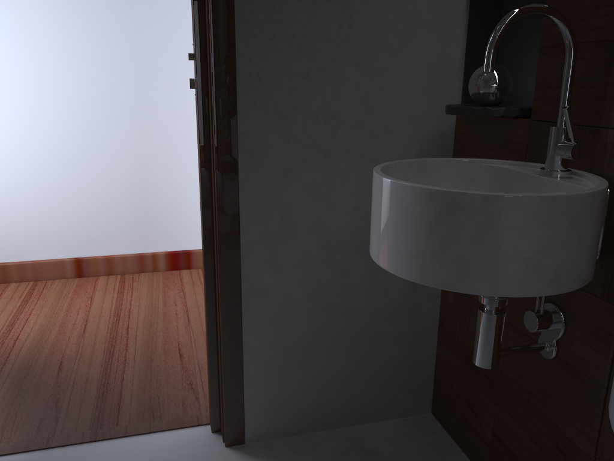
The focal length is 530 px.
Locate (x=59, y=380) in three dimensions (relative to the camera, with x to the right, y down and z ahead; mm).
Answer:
(-875, 529, 1881)

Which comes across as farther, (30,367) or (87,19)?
(87,19)

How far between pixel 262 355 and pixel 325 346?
7.3 inches

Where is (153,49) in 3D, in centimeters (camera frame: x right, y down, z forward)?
(-77, -91, 268)

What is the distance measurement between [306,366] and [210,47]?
2.98 ft

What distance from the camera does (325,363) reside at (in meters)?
1.57

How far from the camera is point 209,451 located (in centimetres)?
154

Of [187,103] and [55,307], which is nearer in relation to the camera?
[55,307]

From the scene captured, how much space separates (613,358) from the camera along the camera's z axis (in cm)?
100

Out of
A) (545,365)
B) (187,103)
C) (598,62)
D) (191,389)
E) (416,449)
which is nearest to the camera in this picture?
(598,62)

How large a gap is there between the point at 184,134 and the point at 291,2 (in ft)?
5.44

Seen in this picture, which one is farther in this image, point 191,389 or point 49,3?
point 49,3

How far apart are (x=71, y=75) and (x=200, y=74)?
62.8 inches

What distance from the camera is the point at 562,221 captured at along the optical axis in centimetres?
82

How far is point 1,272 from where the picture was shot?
274cm

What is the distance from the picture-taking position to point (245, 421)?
155cm

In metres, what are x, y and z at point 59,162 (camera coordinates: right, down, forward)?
(-1.26, -0.34, 2.70)

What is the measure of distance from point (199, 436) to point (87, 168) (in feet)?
5.52

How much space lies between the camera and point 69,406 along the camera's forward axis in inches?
68.2

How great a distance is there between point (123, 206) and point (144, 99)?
0.57 metres

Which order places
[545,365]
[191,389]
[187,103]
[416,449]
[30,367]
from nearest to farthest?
[545,365]
[416,449]
[191,389]
[30,367]
[187,103]

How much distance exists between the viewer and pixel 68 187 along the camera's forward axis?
274 cm

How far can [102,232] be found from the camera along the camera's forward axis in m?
2.84
